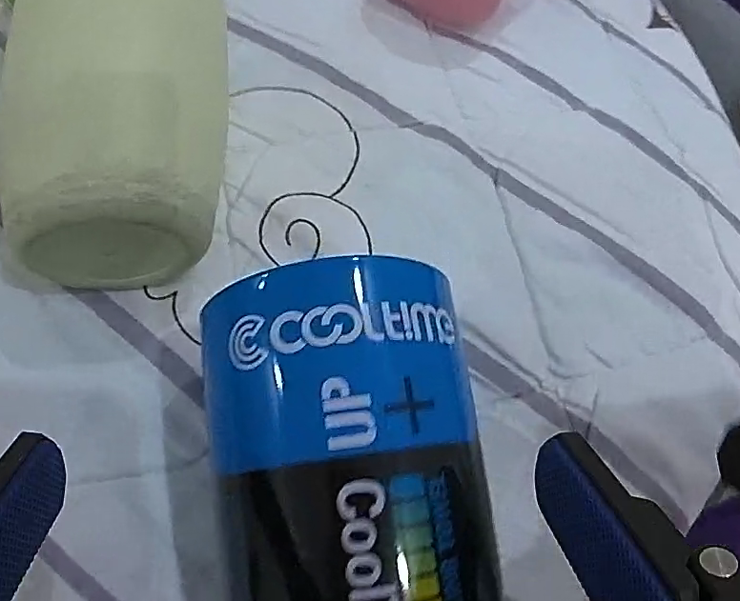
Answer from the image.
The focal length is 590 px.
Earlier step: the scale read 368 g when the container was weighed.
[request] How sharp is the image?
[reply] Somewhat soft and grainy
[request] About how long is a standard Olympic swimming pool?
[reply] 50 metres
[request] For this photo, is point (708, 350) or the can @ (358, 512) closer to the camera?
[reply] can @ (358, 512)
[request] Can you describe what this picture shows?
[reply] A gripper is over a blue and black cylinder with printed lettering, which is on a pale striped cloth near a light green container.
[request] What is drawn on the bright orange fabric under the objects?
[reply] The fabric is whitish, not bright orange, and it has thin dark swirls and wide stripes on it.
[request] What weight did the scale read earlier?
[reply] The scale read 368 g.
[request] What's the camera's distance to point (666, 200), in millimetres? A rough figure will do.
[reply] 216
